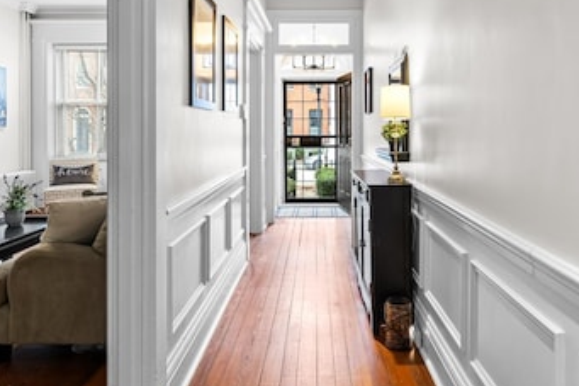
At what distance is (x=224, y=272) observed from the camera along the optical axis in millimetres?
3810

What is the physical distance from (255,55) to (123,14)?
166 inches

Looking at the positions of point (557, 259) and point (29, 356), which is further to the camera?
point (29, 356)

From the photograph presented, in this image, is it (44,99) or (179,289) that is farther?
(44,99)

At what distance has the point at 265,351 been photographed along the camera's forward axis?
3.06 meters

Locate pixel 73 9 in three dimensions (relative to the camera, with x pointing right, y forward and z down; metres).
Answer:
(-2.78, 7.24, -2.38)

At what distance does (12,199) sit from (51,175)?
3.10 meters

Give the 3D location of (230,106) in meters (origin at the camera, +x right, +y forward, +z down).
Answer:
(-0.41, 3.90, -0.61)

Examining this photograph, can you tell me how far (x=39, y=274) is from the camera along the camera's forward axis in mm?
2888

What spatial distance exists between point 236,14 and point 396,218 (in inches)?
83.4

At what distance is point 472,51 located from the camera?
2.02m

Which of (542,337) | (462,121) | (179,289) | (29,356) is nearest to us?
(542,337)

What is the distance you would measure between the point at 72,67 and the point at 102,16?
2.58 feet

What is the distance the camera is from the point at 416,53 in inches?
124

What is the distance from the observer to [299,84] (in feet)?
29.2

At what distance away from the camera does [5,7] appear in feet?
22.5

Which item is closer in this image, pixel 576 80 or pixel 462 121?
pixel 576 80

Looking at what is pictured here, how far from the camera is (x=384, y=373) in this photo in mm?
2763

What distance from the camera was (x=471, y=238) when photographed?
2052mm

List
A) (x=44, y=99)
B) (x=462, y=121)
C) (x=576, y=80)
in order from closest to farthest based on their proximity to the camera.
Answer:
1. (x=576, y=80)
2. (x=462, y=121)
3. (x=44, y=99)

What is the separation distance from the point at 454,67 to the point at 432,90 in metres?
0.45

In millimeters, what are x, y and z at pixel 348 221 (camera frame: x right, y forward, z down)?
(750, 6995, 345)

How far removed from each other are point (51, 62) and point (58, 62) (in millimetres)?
94
